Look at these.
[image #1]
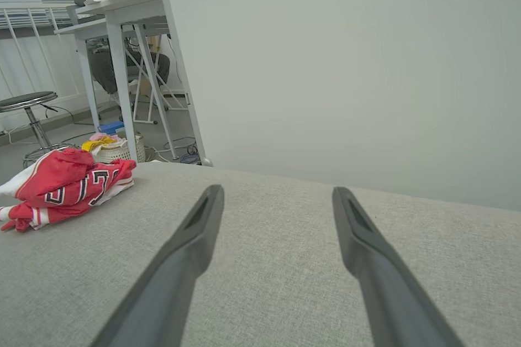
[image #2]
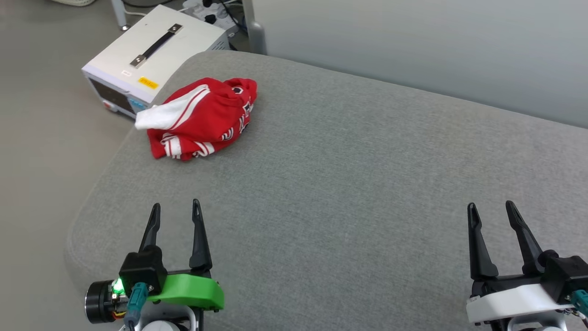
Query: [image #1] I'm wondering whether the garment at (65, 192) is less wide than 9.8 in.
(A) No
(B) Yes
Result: (B) Yes
